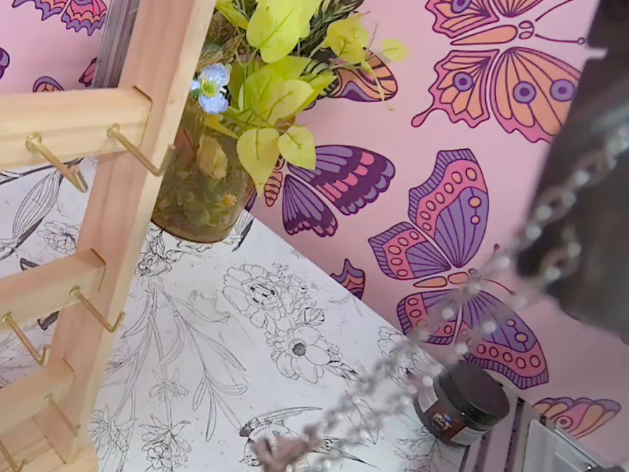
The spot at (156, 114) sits 212 millimetres from the camera.
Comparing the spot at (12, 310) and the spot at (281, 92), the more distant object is the spot at (281, 92).
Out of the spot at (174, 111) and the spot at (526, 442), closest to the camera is the spot at (174, 111).
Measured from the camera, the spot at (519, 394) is 703 millimetres away.
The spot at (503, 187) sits 645 millimetres from the camera.
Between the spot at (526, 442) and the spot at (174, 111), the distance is 583 millimetres.
